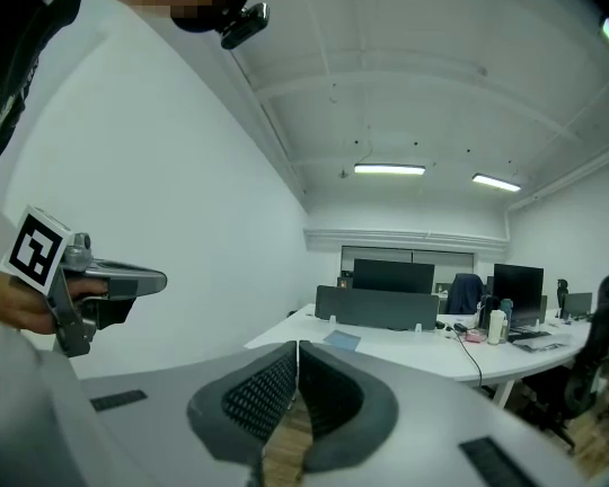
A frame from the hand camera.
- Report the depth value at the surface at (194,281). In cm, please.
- about 104.7 centimetres
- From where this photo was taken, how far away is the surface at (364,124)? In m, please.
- about 2.388 metres
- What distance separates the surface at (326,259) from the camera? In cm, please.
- about 403.7 centimetres
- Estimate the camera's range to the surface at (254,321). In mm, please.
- about 1799 millimetres
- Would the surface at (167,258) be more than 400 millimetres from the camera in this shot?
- yes
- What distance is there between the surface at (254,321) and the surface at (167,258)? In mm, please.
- about 1278 millimetres
